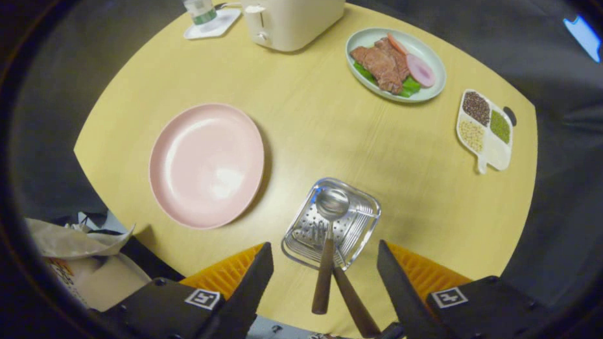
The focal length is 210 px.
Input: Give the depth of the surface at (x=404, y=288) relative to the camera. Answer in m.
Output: 0.080
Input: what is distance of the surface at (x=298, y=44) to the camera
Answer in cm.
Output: 31.0
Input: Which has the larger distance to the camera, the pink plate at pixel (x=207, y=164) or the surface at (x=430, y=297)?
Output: pink plate at pixel (x=207, y=164)
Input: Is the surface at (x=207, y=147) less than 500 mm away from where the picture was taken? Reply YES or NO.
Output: YES
